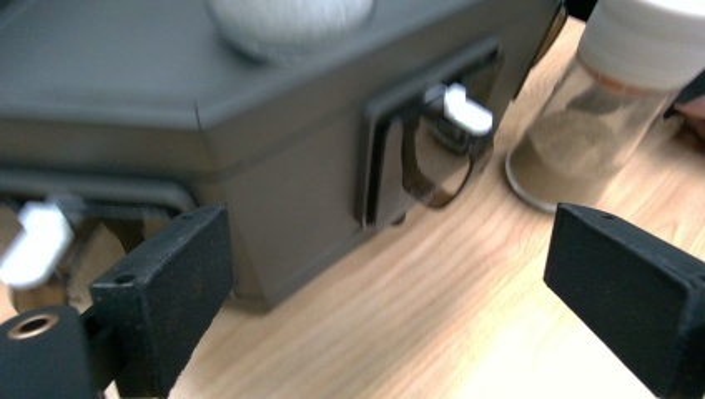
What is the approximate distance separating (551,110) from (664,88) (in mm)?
58

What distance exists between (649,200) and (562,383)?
185mm

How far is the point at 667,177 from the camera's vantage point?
1.000 feet

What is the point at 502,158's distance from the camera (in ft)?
0.987

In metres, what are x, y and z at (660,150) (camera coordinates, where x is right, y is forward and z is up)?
(0.281, 0.323, 0.044)

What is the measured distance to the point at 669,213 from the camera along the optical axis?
283 mm

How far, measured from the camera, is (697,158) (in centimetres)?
31.6

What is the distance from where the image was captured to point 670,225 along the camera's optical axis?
0.909 ft

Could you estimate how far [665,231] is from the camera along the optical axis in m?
0.274

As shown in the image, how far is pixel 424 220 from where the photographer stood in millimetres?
266

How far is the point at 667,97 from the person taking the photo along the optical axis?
0.199 meters

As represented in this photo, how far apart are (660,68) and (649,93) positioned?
0.050 feet

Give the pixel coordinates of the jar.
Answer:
(607, 100)

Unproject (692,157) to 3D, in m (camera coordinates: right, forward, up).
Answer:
(0.304, 0.318, 0.037)
